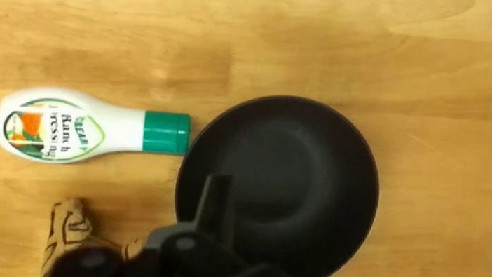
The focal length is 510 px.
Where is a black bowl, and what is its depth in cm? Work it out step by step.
Position in the image: (282, 143)
Edges: (200, 132), (368, 231)
Size in pixels = sqrt((368 - 200)^2 + (231 - 132)^2) = 195 px
Actual size: about 16.6 cm
Distance = focal length * actual size / size in pixels = 510 * 16.6 / 195 = 43.4 cm
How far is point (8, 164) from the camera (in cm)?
44.2
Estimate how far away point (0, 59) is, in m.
0.426
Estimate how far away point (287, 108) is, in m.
0.433
